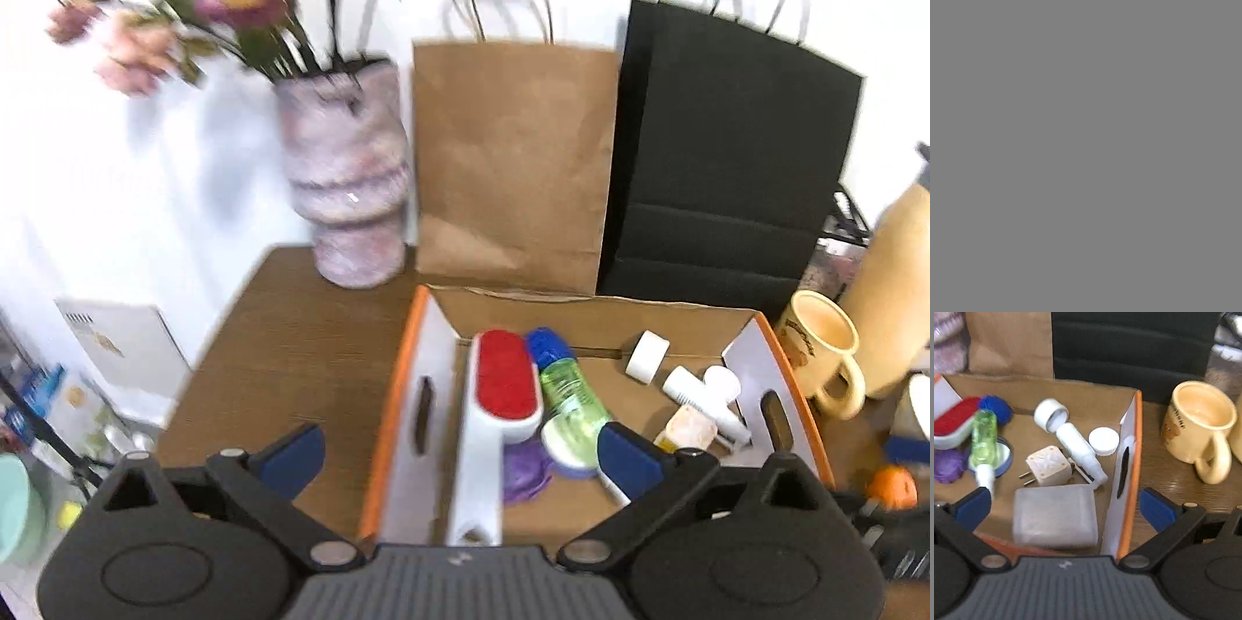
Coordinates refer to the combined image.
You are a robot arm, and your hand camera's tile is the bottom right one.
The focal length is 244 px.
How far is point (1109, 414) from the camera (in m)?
0.359
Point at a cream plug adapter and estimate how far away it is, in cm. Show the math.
Position in the image: (1048, 467)
Edge pixels: (1034, 476), (1067, 459)
Size in pixels = √((1067 - 1034)² + (476 - 459)²) = 37 px
Real size ≈ 4.4 cm
Depth = focal length · real size / size in pixels = 244 · 4.4 / 37 = 29.0 cm
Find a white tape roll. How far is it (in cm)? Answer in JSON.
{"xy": [1050, 414], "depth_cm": 33.3}
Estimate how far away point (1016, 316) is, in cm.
39.6
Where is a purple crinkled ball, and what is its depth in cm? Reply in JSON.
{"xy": [947, 466], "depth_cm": 30.2}
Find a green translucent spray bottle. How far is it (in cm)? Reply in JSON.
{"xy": [983, 438], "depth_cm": 30.1}
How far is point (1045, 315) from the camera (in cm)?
38.3
